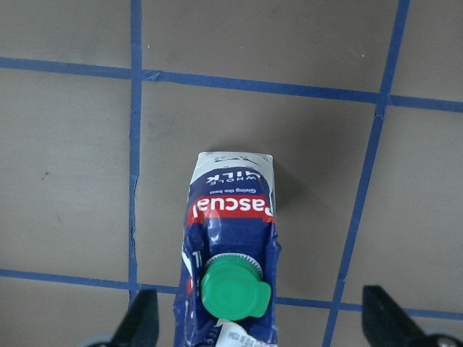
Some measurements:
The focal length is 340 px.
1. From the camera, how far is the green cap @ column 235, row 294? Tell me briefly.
From the viewpoint of this photo, the green cap @ column 235, row 294 is 16.6 cm away.
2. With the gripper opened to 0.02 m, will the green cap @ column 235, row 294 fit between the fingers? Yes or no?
no
